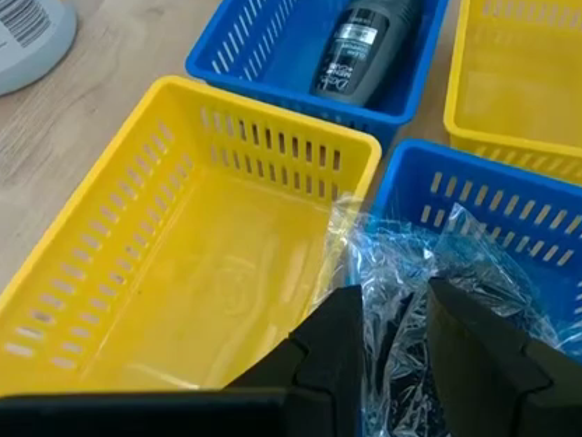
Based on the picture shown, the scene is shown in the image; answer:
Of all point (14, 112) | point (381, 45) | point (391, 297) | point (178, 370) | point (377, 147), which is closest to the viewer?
point (391, 297)

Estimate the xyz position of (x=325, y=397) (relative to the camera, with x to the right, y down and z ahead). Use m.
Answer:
(0.004, 0.023, 0.057)

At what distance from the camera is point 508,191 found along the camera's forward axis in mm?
185

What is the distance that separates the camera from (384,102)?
26.0 cm

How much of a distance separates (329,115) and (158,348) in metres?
0.14

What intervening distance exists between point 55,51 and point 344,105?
20.7 cm

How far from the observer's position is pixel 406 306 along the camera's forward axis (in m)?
0.15

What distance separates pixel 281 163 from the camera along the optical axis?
232mm

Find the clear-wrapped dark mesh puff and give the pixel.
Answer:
(476, 265)

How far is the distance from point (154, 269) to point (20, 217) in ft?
0.28

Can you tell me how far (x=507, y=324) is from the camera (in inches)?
3.02

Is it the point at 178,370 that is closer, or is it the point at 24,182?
the point at 178,370

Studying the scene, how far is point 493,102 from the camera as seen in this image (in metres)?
0.27

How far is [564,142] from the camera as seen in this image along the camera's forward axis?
247mm

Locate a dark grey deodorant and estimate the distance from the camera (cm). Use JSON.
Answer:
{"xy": [367, 37], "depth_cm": 24.6}

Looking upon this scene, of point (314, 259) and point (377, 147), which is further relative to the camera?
point (314, 259)

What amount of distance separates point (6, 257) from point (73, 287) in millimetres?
75

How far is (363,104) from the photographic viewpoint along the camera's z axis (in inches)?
9.59

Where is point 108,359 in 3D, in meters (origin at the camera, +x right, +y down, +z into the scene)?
(-0.084, 0.065, 0.222)
